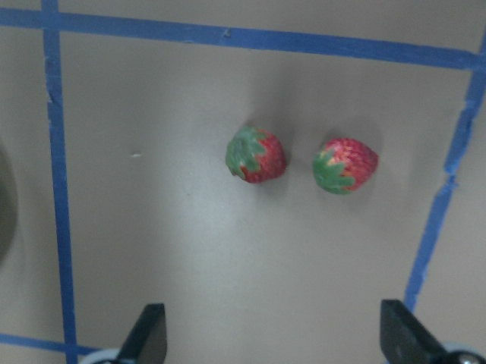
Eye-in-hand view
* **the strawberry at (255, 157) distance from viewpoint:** 182 millimeters.
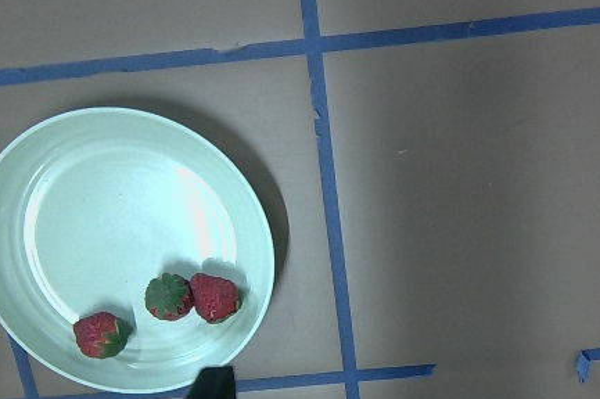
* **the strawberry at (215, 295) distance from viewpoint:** 425 millimeters.
